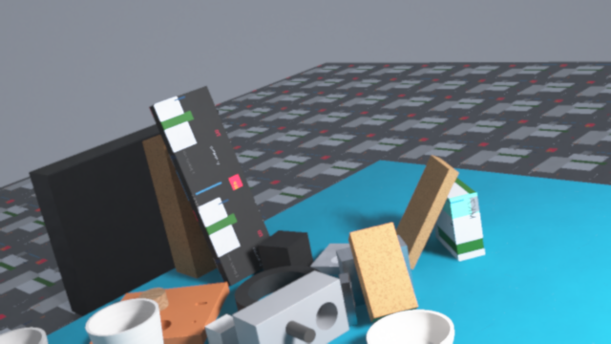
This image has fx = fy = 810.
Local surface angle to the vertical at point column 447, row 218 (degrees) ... 0°
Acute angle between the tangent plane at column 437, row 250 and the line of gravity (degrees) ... 90°
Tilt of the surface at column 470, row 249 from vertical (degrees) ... 0°
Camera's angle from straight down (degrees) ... 72°
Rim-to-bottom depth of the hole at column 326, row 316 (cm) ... 2.8cm
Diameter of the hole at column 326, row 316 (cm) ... 3.1cm
